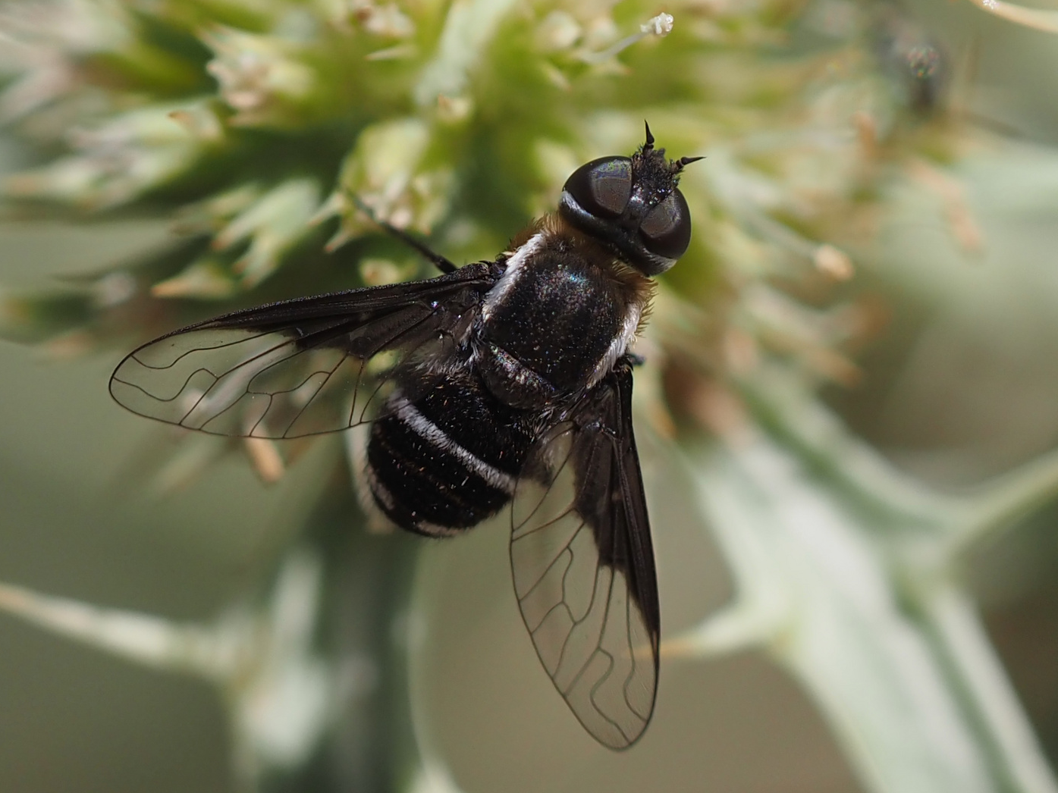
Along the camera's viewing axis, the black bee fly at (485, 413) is 0.05 m out.
